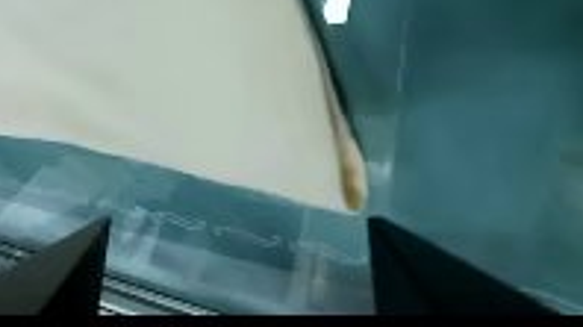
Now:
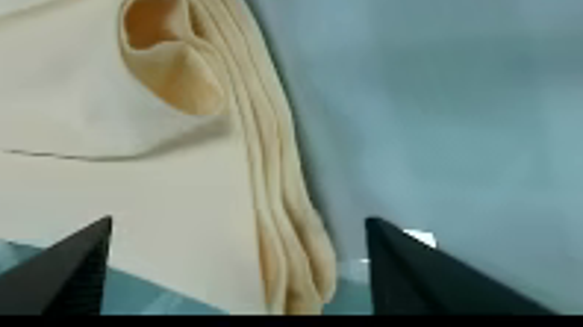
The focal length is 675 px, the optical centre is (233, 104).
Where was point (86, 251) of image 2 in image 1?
on the gripper
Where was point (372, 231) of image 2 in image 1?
on the gripper
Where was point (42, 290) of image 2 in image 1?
on the gripper
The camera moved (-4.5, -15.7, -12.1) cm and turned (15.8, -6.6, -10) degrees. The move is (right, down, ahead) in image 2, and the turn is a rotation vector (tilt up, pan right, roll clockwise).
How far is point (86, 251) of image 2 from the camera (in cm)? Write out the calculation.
In image 1: it moves with the camera, so can't triangulate
Estimated depth: about 16.9 cm
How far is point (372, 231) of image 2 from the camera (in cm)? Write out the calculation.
In image 1: it moves with the camera, so can't triangulate
Estimated depth: about 18.9 cm
